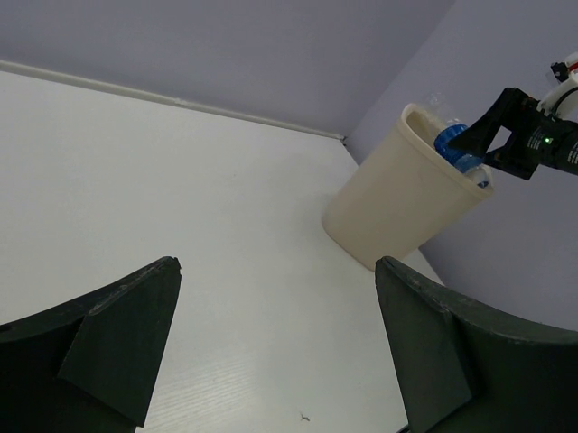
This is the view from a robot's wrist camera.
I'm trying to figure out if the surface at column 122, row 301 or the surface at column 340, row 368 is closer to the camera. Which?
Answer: The surface at column 122, row 301
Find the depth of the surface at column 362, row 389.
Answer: 51.5 centimetres
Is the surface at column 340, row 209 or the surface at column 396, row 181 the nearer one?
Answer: The surface at column 396, row 181
